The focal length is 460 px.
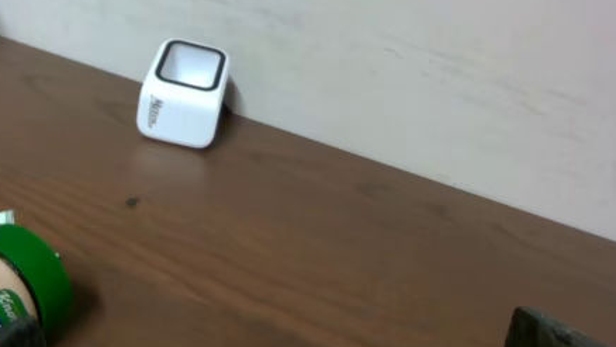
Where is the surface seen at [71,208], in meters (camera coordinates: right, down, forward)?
(-0.198, 0.029, 0.364)

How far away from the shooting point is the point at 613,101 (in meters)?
0.553

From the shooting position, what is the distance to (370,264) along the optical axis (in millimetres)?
420

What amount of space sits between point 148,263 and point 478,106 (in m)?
0.436

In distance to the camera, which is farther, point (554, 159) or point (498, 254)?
point (554, 159)

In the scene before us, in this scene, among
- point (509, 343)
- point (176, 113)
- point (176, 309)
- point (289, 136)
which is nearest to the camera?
point (509, 343)

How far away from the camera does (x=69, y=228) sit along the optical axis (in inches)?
13.53

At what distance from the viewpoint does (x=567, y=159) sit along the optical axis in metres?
0.590

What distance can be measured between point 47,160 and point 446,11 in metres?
0.457

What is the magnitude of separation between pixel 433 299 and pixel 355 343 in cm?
10.5

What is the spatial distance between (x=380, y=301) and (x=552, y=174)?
0.346m

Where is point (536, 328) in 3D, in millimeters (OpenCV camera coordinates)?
(42, 29, 88)

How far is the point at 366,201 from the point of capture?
0.522 meters

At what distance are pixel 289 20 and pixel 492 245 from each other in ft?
1.172

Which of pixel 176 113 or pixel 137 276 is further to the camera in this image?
pixel 176 113

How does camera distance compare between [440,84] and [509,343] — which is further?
[440,84]

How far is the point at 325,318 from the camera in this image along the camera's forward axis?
1.132 feet

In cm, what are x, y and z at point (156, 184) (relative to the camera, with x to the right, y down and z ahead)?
(-14.6, 1.1, 42.9)

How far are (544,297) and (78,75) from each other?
614 millimetres

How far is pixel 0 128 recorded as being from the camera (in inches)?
17.05

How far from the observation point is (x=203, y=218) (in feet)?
1.332

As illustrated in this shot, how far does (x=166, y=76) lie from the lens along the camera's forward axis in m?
0.498

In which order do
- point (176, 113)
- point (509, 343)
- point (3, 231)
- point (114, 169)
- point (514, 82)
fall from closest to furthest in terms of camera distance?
point (509, 343), point (3, 231), point (114, 169), point (176, 113), point (514, 82)
